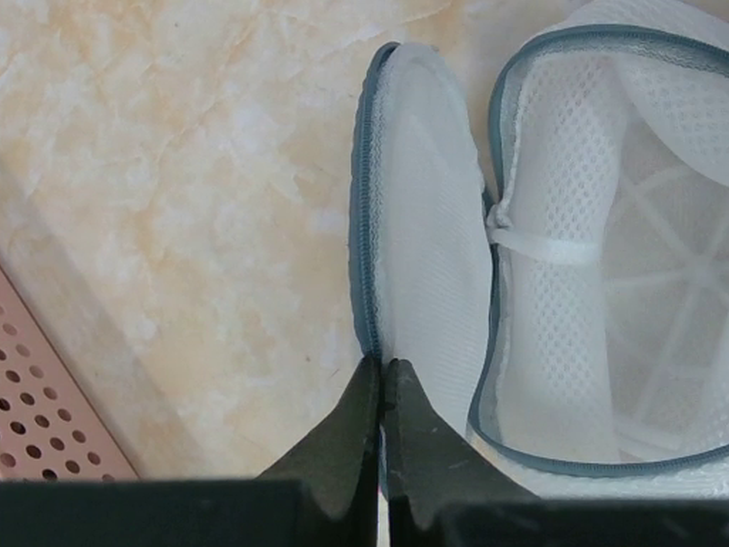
foreground pick, the point at (125, 68) vs the point at (536, 16): point at (536, 16)
the thin white strap seen at (542, 250) z-depth (cm): 23.4
viewer distance to the point at (522, 380) (cm): 24.3
est. distance the thin white strap seen at (542, 250) to the point at (257, 67) (cm): 18.5
which farther the point at (662, 117) or the point at (694, 507): point at (662, 117)
3D distance between the point at (522, 380) and the point at (125, 68) (cm): 27.7
depth at the point at (7, 502) (cm): 3.4
